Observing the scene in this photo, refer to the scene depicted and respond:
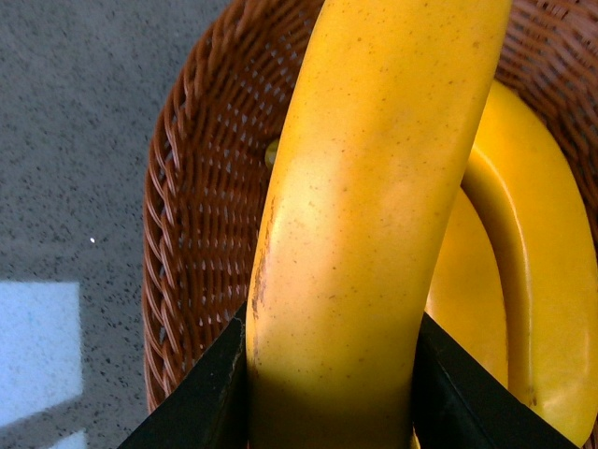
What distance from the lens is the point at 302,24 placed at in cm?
18.0

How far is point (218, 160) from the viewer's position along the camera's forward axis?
0.176 metres

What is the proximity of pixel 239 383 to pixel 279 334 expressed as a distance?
0.60 inches

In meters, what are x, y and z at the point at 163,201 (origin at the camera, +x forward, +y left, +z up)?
(0.156, 0.057, 0.011)

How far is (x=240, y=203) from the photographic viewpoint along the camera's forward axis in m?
0.189

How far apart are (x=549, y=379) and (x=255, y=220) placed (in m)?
0.145

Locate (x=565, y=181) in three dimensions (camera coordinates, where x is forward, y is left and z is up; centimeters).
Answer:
(15.1, -11.0, 1.9)

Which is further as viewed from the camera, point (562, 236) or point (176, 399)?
point (562, 236)

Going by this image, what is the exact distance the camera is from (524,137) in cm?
15.3

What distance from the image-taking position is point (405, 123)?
67 millimetres

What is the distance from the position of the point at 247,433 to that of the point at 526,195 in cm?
13.7

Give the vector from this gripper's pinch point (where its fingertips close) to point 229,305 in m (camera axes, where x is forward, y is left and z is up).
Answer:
(0.075, 0.041, -0.014)

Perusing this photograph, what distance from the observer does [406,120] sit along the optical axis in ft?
0.221

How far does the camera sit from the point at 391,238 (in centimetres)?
6.8

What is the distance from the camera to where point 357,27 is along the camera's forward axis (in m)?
0.070

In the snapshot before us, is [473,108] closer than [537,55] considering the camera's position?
Yes

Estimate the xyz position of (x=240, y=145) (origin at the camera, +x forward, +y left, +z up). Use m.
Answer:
(0.186, 0.029, 0.042)

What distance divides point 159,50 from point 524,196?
231 mm

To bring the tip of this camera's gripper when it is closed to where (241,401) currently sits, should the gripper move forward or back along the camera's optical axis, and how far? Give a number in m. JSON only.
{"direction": "back", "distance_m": 0.019}

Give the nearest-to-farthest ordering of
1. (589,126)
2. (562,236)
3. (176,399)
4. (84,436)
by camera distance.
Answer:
(176,399) → (562,236) → (589,126) → (84,436)

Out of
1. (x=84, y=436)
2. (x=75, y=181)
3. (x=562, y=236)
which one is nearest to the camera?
(x=562, y=236)

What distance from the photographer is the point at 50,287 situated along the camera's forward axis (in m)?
0.223

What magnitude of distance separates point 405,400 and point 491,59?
70 millimetres

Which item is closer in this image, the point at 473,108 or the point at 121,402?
the point at 473,108

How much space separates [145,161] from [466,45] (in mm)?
206

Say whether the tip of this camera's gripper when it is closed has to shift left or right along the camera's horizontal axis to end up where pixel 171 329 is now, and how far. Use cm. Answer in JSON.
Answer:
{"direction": "left", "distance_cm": 5.8}

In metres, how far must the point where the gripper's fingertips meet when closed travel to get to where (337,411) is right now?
0.032
